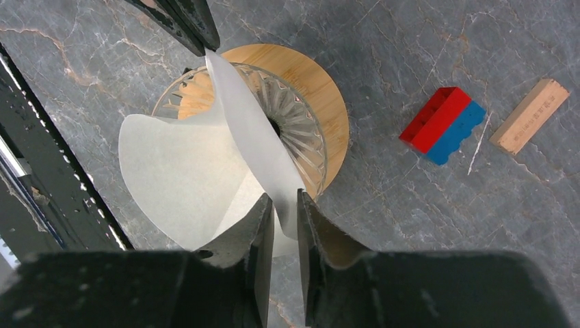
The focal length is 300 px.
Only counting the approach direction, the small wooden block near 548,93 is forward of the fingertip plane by 15 centimeters.
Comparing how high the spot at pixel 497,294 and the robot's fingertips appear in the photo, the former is lower.
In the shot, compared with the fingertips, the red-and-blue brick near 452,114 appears higher.
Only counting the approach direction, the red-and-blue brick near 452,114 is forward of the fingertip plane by 12 centimeters.
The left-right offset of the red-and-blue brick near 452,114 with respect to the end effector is 15 centimeters right.
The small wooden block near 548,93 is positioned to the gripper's right.
